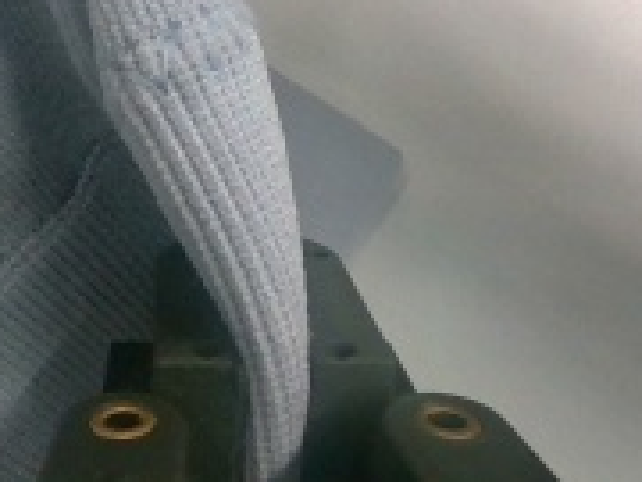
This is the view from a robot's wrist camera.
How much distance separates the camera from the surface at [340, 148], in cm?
17.9 cm
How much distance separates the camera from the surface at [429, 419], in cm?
7.7 cm
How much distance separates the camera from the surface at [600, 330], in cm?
19.7 cm
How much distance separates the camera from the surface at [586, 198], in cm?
21.4 cm
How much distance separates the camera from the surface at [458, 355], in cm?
17.8 cm
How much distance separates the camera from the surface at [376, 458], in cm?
7.6 cm
